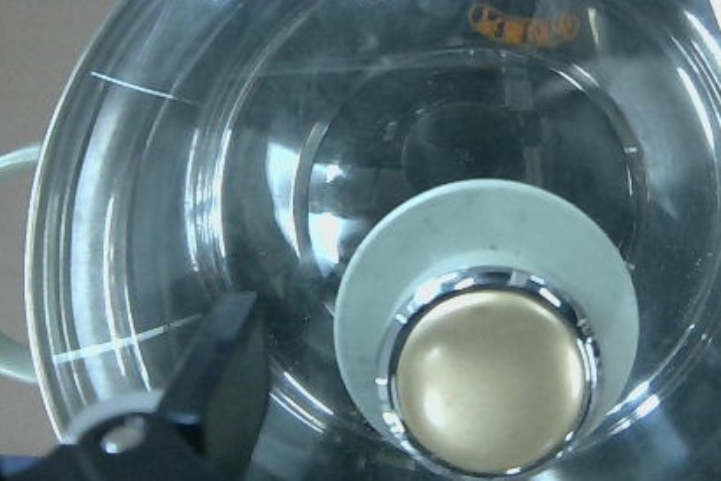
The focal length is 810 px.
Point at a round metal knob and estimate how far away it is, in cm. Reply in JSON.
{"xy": [488, 376], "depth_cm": 13.0}
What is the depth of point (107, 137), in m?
0.198
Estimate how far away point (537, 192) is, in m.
0.146
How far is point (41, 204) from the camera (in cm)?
19.6
